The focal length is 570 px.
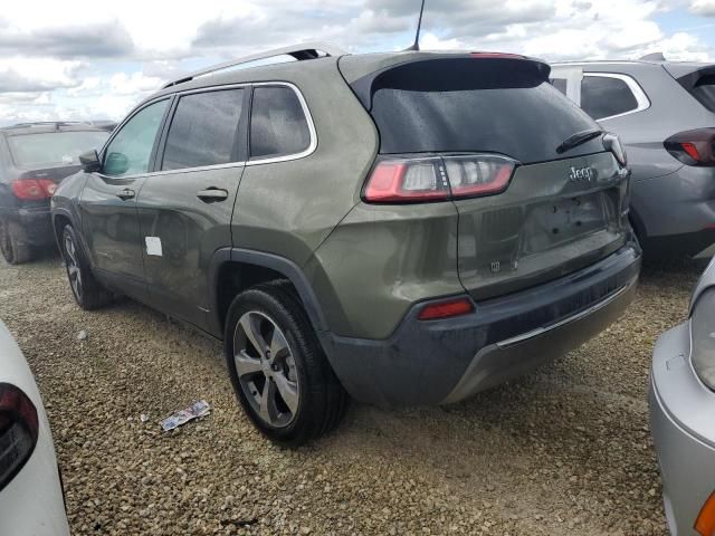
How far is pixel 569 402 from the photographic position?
2.96 metres

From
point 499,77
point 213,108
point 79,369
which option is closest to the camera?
point 499,77

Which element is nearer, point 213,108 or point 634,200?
point 213,108

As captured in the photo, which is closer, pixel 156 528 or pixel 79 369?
pixel 156 528

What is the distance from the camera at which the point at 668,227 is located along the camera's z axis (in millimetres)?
4121

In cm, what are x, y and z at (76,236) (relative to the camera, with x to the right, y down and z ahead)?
(-222, -25, 454)

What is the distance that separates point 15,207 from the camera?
6598mm

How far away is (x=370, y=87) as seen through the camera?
219 centimetres

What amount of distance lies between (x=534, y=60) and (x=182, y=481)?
8.06 feet

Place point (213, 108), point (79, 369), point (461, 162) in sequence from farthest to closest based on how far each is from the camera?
point (79, 369) > point (213, 108) > point (461, 162)

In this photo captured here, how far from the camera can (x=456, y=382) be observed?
6.77 ft

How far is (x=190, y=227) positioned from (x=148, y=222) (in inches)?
21.9

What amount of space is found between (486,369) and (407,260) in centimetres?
49

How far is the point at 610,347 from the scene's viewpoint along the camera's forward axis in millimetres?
3576

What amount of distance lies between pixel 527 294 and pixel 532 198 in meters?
0.36

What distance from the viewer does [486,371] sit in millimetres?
2066

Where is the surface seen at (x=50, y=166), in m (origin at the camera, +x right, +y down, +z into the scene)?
(-3.52, -1.16, 6.61)

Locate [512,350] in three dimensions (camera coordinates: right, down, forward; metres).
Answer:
(0.56, 0.30, 2.07)

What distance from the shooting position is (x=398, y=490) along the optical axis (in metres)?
2.41

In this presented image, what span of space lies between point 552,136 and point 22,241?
6.48 metres

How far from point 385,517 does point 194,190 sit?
5.78 ft

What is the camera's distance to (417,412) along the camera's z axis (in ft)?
9.68
